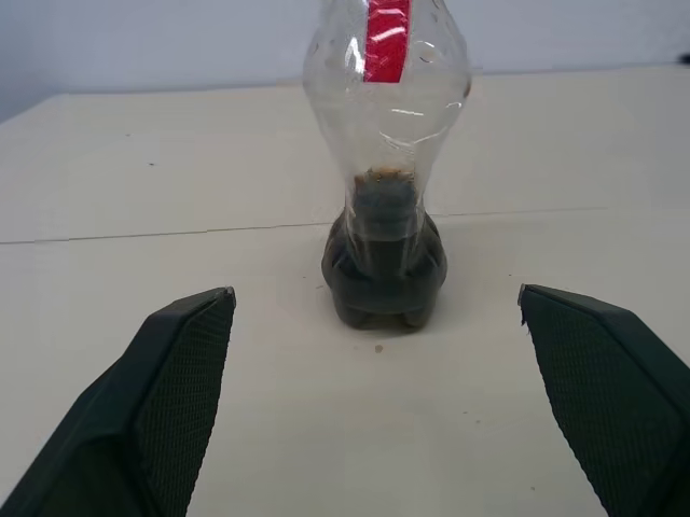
(1) between point (x=440, y=275) and point (x=185, y=347) which is further from camera
Solution: point (x=440, y=275)
